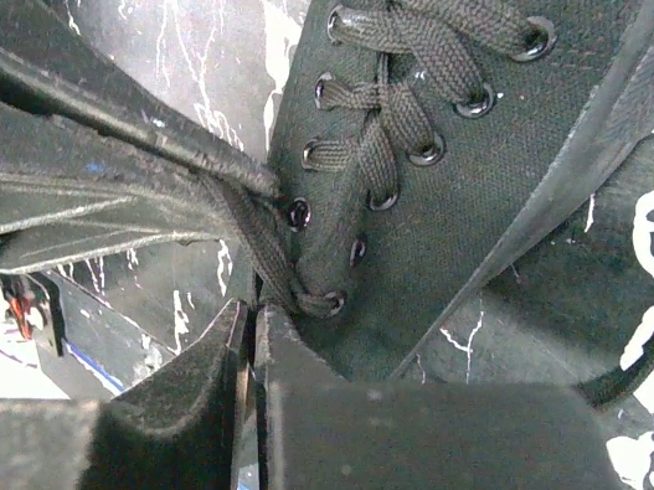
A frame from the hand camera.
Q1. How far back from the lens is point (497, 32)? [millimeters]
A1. 112 millimeters

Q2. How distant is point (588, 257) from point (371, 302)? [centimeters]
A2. 6.3 centimeters

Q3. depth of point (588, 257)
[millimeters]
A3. 158 millimeters

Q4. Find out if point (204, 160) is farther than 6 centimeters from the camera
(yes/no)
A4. yes

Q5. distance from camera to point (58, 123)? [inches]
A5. 4.1 inches

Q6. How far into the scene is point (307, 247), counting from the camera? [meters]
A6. 0.140 meters

